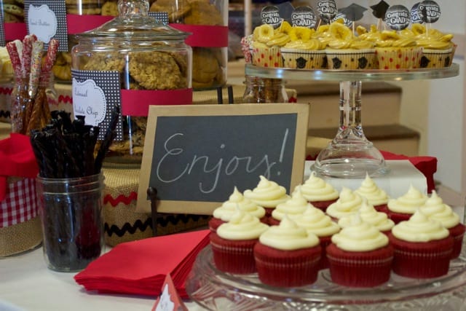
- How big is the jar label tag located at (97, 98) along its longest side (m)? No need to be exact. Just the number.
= 0.1
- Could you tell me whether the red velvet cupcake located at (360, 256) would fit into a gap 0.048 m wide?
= No
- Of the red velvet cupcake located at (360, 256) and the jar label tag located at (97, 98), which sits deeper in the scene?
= jar label tag
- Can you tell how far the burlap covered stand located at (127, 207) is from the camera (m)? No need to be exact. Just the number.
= 1.4
